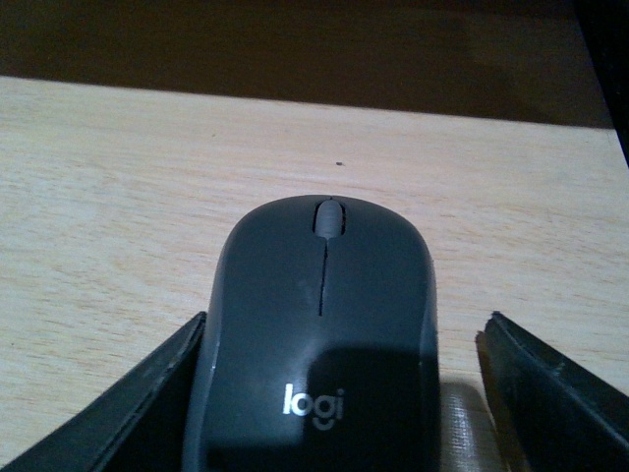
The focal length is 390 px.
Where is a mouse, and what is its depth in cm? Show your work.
Position in the image: (325, 325)
Opposite edges: (205, 333), (436, 333)
Apparent span = 436 - 205 = 231 px
True span: about 5.1 cm
Depth = focal length * true span / apparent span = 390 * 5.1 / 231 = 8.6 cm
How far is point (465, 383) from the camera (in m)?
0.107
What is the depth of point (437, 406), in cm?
8.1
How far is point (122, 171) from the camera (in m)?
0.144
